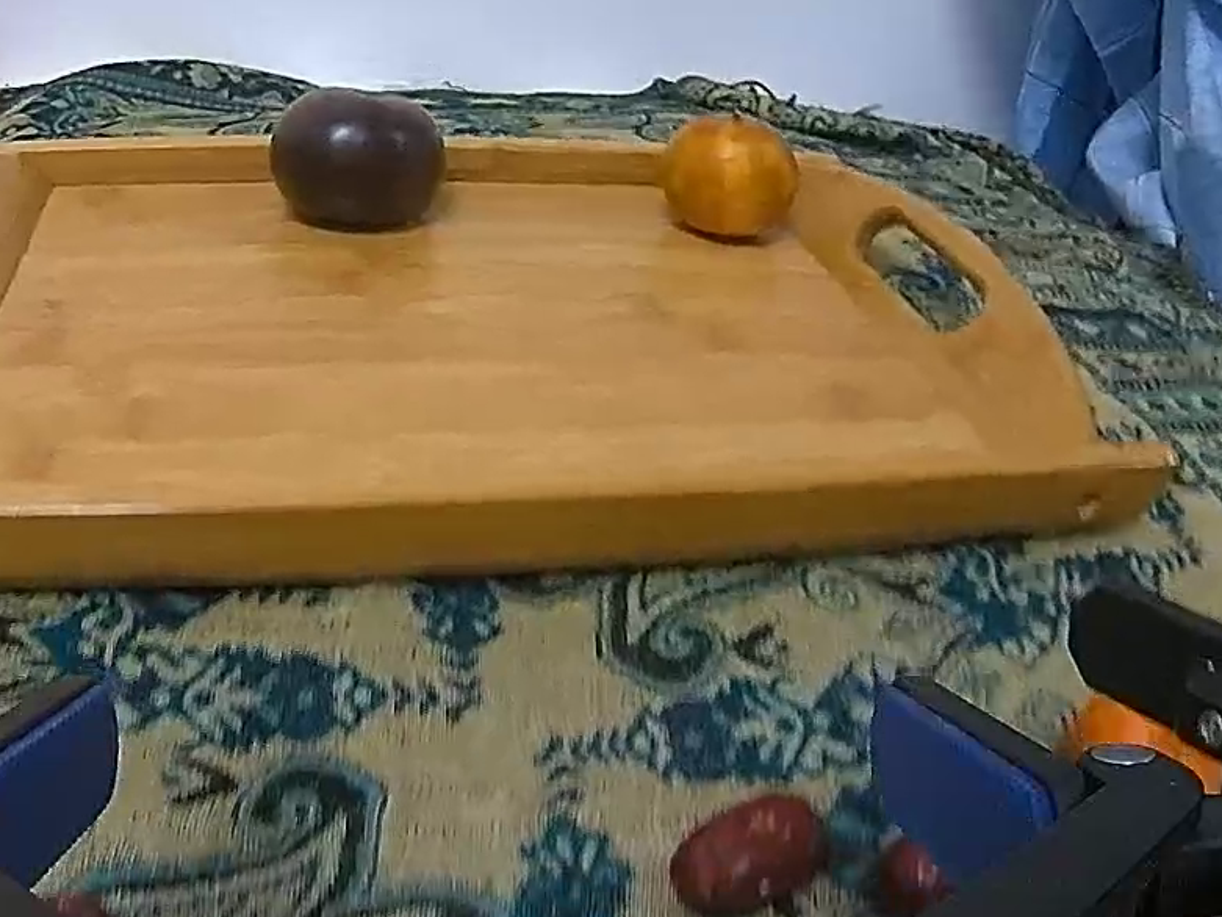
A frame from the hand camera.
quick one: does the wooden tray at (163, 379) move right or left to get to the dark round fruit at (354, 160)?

Right.

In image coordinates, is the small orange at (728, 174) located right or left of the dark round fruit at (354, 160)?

Right.

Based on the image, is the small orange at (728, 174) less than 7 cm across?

Yes.

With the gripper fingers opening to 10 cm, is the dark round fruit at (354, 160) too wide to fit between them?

No.

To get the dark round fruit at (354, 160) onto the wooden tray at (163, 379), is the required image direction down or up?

Down.

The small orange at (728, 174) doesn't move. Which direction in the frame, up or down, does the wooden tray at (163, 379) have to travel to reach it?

Up.

